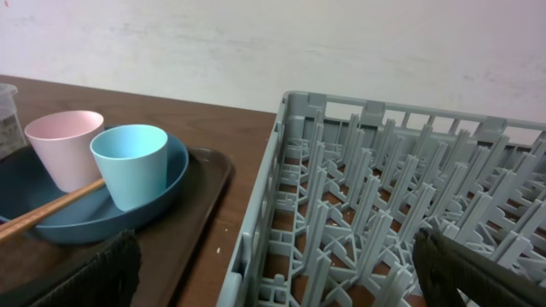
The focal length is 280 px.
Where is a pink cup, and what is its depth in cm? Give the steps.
Position in the image: (65, 153)
Endpoints: (42, 162), (98, 134)
Span in the image = sqrt((98 - 42)^2 + (162 - 134)^2) = 63 px
Actual span: about 6.6 cm
Depth = focal length * actual span / span in the image = 280 * 6.6 / 63 = 29.3 cm
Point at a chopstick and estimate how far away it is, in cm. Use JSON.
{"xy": [26, 222], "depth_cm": 22.8}
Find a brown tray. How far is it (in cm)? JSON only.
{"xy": [31, 256], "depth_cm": 26.5}
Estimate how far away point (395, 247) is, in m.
0.292
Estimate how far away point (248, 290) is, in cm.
20.0
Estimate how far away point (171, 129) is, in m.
0.519
